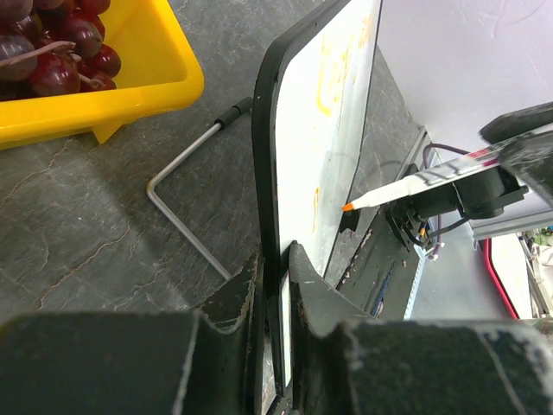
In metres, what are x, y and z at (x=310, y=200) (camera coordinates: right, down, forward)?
(0.014, -0.004, 0.167)

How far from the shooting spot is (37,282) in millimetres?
163

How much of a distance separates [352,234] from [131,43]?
11.49 inches

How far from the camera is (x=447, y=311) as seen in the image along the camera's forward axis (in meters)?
0.551

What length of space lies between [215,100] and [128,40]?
95 millimetres

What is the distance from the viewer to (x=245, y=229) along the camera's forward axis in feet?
0.903

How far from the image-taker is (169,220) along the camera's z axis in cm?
22.6

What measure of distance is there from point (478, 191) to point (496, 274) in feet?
1.518

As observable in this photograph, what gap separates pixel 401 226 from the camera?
491 mm

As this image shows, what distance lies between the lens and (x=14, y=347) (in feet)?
0.107

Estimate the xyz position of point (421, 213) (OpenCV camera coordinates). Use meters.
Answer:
(0.220, 0.009, 0.533)

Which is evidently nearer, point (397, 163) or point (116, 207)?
point (116, 207)

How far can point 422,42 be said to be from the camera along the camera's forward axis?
2.249ft

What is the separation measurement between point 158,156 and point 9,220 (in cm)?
9.5

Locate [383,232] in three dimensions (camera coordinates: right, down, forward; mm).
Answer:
(137, 32, 458)

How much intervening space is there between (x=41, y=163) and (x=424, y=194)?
488 millimetres

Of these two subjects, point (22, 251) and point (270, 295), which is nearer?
point (270, 295)

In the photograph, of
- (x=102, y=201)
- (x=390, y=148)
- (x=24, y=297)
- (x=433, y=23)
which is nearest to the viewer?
(x=24, y=297)

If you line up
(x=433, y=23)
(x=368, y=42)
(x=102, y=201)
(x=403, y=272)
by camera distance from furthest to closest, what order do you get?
(x=433, y=23)
(x=403, y=272)
(x=368, y=42)
(x=102, y=201)

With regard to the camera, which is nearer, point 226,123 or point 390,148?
point 226,123

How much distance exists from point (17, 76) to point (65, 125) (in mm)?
25

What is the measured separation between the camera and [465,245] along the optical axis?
746mm

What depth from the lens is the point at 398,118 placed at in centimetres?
66.1
